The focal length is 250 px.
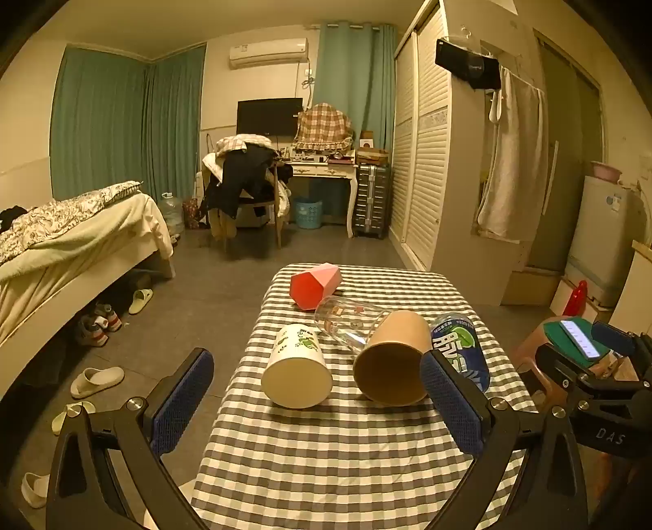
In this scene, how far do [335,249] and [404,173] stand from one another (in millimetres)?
906

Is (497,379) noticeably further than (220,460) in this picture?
Yes

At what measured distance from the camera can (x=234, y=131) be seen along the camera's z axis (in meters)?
2.406

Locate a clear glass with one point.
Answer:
[346, 321]

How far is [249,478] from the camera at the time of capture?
0.541ft

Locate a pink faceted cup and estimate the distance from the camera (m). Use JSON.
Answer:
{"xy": [314, 284], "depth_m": 0.390}

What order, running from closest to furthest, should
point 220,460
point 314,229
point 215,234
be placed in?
1. point 220,460
2. point 215,234
3. point 314,229

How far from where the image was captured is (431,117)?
129.9cm

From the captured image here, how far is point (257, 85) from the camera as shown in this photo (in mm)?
2139

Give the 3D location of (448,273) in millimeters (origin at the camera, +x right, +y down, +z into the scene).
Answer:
(746, -32, 1289)

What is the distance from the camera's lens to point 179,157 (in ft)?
8.670

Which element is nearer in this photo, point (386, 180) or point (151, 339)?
point (151, 339)

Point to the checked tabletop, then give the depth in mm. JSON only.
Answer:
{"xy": [334, 460], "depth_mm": 187}

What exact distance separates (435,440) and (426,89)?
198.7 cm

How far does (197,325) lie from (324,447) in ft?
3.593

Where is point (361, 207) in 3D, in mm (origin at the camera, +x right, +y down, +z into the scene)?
(418, -676, 2269)

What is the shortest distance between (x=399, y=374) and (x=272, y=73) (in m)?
3.057

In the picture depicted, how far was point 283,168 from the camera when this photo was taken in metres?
1.816

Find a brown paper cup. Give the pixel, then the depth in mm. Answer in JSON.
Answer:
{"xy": [393, 359], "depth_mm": 286}

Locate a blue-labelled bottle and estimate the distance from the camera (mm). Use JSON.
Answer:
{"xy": [460, 347], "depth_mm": 236}

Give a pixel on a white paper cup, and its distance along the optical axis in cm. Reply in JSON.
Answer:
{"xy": [297, 367], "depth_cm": 22.4}

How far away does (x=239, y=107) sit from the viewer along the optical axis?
2.214 meters

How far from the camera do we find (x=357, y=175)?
7.034ft
